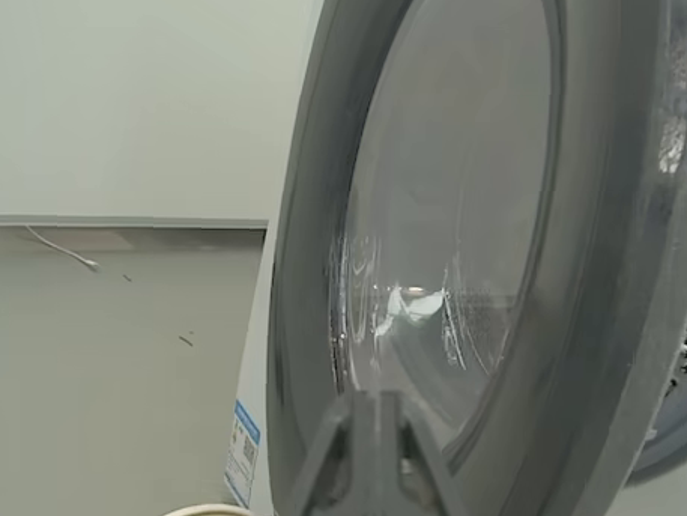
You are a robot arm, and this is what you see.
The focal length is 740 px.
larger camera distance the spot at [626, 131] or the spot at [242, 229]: The spot at [242, 229]
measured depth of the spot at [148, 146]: 1.29 metres
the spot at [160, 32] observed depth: 1.24 metres
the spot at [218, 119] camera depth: 1.34 metres
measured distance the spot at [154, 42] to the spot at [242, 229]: 0.42 metres
